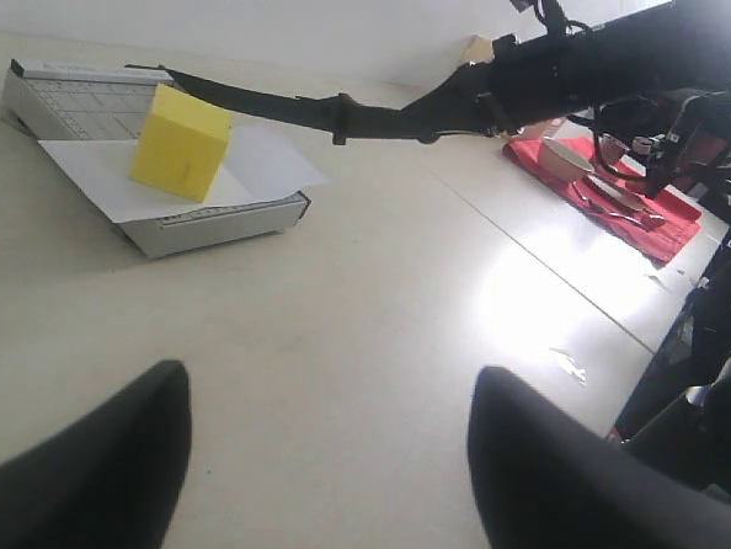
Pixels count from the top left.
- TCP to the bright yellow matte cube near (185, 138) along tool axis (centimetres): 35.5
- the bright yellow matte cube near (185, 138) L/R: left
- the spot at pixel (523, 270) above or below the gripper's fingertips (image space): above
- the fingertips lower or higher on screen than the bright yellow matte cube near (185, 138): lower
